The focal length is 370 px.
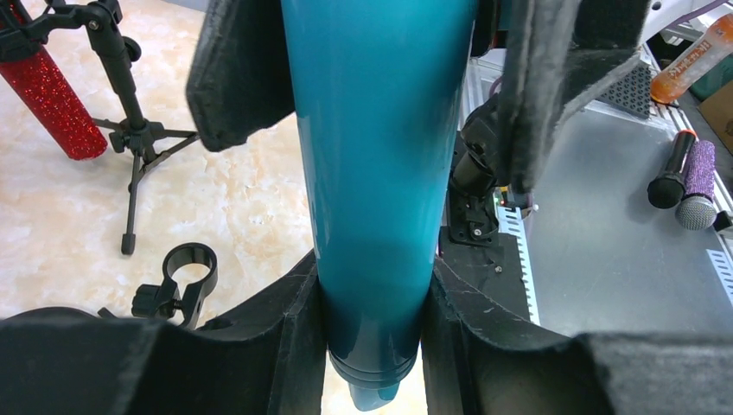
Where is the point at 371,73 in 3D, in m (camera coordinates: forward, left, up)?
(0.065, 0.000, 0.023)

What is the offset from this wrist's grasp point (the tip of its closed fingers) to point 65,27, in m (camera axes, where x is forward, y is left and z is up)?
(0.133, 0.235, 0.157)

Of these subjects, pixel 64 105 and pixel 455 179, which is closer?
pixel 64 105

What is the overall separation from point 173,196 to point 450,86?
43.2 cm

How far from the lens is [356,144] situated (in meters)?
0.074

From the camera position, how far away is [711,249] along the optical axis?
0.615 meters

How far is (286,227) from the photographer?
1.455 ft

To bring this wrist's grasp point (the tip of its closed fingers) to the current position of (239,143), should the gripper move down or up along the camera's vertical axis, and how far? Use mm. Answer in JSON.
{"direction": "up", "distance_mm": 32}

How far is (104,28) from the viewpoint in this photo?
285mm

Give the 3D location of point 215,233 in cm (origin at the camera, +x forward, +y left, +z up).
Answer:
(41.7, 17.6, -2.9)

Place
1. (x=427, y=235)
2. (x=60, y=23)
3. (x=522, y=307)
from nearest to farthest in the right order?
(x=427, y=235) → (x=60, y=23) → (x=522, y=307)

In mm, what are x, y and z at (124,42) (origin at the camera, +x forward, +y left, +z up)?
(317, 213, 142)

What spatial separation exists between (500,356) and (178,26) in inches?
26.82

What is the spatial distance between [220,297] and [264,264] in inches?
2.23

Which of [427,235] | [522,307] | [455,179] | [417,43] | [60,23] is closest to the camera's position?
[417,43]

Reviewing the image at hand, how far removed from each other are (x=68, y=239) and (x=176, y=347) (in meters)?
0.442

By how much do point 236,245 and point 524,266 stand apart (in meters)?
0.365

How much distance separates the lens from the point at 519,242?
20.29 inches

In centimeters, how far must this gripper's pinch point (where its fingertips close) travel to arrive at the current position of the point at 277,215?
32.0

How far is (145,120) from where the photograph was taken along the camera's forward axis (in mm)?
384

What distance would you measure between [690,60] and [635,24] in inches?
36.52

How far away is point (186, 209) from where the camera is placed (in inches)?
16.65

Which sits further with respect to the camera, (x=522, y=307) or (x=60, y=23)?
(x=522, y=307)

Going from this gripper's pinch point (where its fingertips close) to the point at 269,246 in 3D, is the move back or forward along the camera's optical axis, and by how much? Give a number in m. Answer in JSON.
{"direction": "forward", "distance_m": 0.277}

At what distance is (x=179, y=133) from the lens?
421mm

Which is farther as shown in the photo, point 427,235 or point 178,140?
point 178,140

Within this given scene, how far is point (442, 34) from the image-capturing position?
0.063 m
